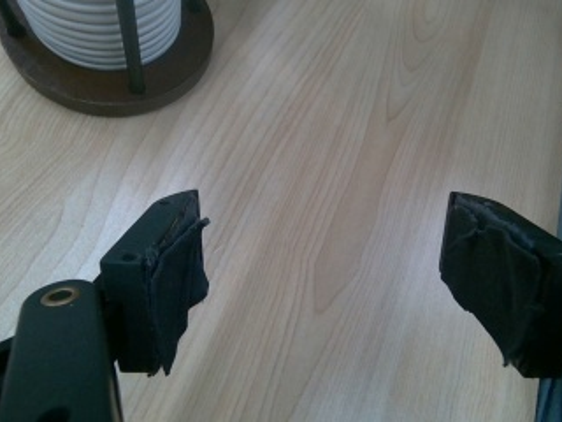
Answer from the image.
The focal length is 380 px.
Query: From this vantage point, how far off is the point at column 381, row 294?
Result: 19.6 centimetres
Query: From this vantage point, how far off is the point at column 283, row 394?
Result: 16.8 centimetres
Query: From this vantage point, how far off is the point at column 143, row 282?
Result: 6.9 centimetres
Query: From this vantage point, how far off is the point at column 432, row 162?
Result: 23.2 centimetres
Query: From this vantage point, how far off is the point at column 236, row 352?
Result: 17.0 centimetres
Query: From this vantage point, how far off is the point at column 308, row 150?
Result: 21.5 centimetres
